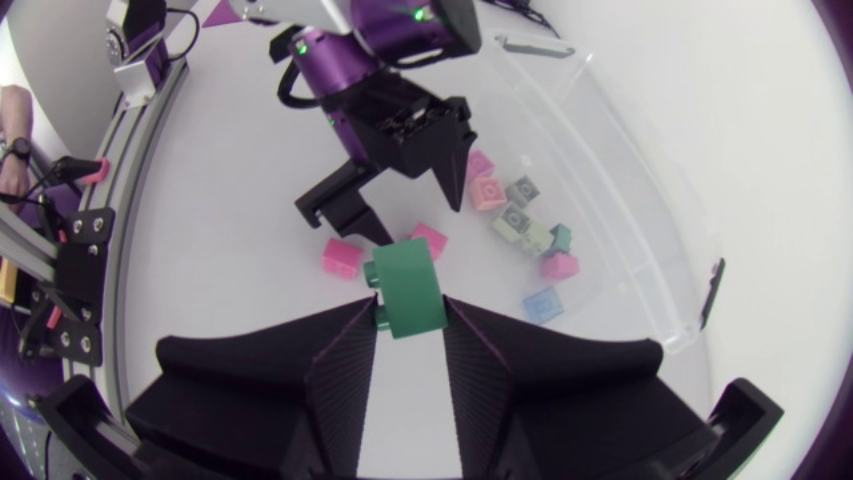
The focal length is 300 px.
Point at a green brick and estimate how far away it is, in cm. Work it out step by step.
Position in the image: (409, 283)
Edge pixels: (392, 244), (415, 334)
Apparent size = √((415 − 392)² + (334 − 244)²) = 93 px
Actual size ≈ 3.1 cm
Distance = focal length × actual size / apparent size = 300 × 3.1 / 93 = 10.0 cm
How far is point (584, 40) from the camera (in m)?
0.624
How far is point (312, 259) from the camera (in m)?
0.272
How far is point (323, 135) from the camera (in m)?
0.337
